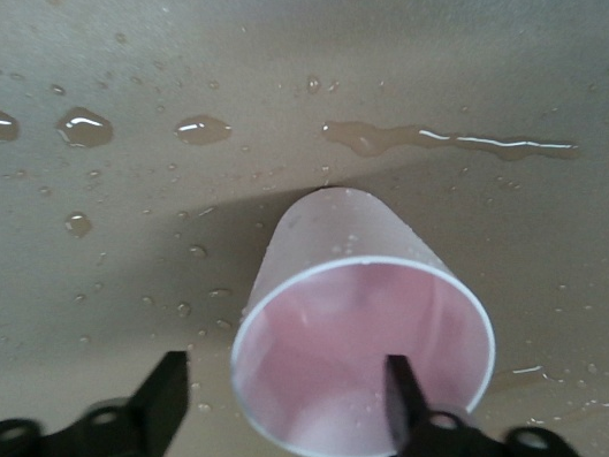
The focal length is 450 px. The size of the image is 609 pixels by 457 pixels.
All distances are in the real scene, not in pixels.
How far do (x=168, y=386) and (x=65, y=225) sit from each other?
3.97 inches

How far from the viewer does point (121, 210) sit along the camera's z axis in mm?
196

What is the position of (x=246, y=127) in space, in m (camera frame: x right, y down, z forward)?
(-0.023, -0.041, 0.182)

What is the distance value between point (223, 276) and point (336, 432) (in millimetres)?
90

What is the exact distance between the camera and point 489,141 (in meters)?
0.187

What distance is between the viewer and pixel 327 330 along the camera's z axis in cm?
19.7

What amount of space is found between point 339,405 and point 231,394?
0.100 m

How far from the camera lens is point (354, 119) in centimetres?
18.1

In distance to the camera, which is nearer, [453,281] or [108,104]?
[453,281]

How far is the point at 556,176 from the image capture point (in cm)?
19.5

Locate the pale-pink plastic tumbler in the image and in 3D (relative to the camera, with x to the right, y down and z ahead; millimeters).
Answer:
(359, 335), at (24, 46, 192)

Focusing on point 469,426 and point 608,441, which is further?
point 608,441

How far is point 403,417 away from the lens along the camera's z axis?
12.4 centimetres

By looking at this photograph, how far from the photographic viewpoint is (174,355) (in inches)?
6.06

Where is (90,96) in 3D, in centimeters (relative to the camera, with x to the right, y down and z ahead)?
(-8.4, -5.2, 17.5)

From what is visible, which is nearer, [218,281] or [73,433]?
[73,433]

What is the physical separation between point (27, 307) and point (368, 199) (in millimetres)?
171

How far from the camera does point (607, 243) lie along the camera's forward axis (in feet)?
0.690
